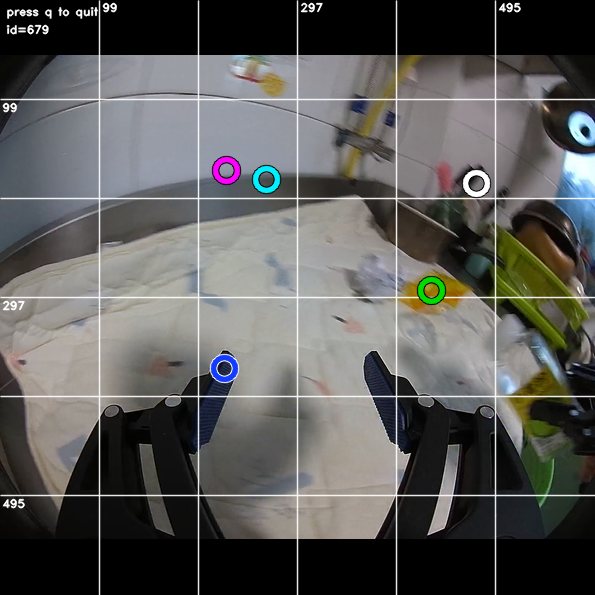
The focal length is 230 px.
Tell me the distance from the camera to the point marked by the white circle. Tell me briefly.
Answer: 56.5 centimetres from the camera.
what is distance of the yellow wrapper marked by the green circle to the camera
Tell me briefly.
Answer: Depth: 29.9 centimetres.
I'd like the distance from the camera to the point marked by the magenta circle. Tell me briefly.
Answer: Its depth is about 25.5 centimetres.
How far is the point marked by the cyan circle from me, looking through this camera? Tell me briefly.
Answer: About 29.6 centimetres.
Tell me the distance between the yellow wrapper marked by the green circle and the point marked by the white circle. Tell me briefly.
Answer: Straight line: 64.9 centimetres.
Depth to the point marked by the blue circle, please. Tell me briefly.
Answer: Estimated at 10.0 centimetres.
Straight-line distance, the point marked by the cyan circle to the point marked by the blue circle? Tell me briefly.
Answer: Roughly 28.0 centimetres.
